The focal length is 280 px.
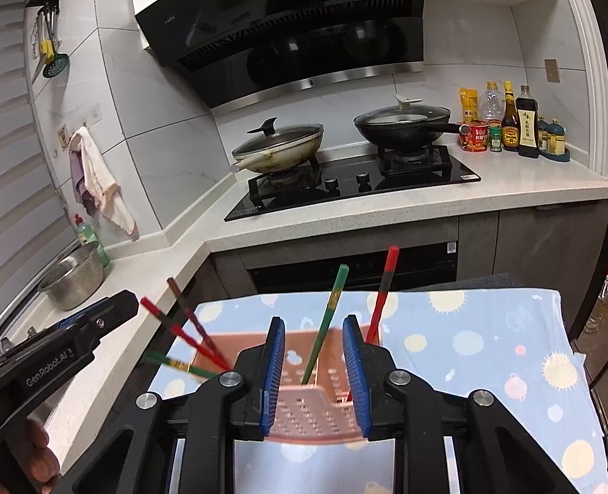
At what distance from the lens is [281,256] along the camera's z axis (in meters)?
0.755

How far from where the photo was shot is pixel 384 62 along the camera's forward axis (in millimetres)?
857

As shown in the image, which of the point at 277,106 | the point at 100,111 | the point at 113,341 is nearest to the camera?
the point at 113,341

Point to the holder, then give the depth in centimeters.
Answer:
(311, 413), 23.3 centimeters

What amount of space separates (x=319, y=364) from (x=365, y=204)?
477mm

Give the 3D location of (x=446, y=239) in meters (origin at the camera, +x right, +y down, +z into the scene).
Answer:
(0.370, -0.022, 0.659)

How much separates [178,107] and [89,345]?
1.041m

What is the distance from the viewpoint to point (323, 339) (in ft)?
0.816

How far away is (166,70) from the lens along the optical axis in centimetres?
79.5

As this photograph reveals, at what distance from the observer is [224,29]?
2.143 ft

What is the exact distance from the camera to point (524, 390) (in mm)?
239

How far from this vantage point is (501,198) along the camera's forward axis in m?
0.556

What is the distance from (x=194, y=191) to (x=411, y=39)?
38.38 inches

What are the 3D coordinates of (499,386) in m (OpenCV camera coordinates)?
(0.251, 0.177, 0.261)

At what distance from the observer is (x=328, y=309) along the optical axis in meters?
0.237

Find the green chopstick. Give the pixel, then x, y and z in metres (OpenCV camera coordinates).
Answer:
(324, 323), at (0.018, 0.068, 0.241)

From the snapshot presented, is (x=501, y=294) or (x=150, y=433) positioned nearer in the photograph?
(x=150, y=433)

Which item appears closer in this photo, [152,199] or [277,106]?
[152,199]

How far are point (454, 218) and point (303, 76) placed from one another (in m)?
0.766
